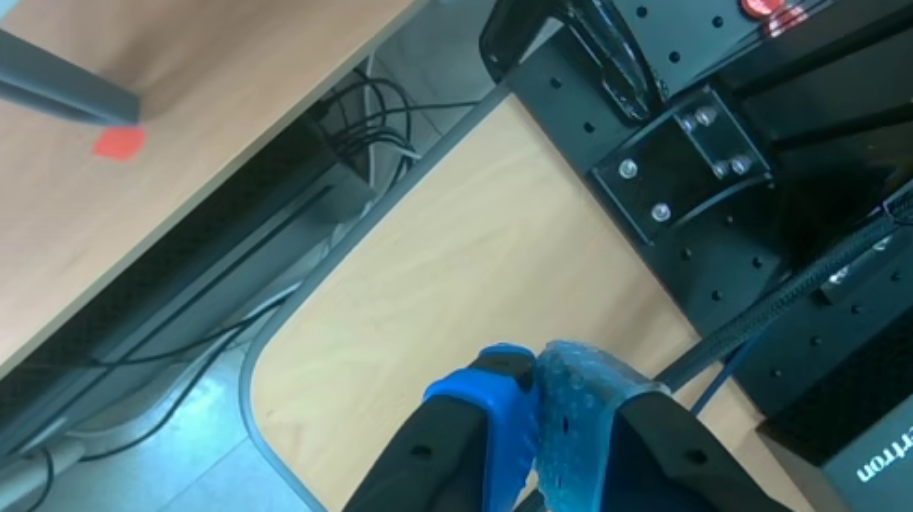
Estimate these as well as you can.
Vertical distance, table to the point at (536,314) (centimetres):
0.0
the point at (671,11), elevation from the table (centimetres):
1.6
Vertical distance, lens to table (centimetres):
42.2
